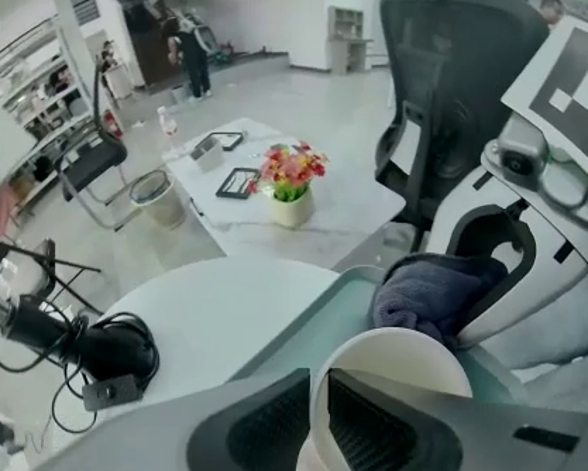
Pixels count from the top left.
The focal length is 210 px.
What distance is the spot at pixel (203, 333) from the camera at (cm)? Approximately 19.6 cm.
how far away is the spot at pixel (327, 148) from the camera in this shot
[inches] About 73.2 in.
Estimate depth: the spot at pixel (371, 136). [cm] That's 200.1 cm.
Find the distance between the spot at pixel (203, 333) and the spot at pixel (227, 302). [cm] Close to 4.0 cm.
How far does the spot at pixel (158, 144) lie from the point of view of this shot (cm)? Maybe 222.9 cm.
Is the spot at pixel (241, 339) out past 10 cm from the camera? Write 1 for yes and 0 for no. 1
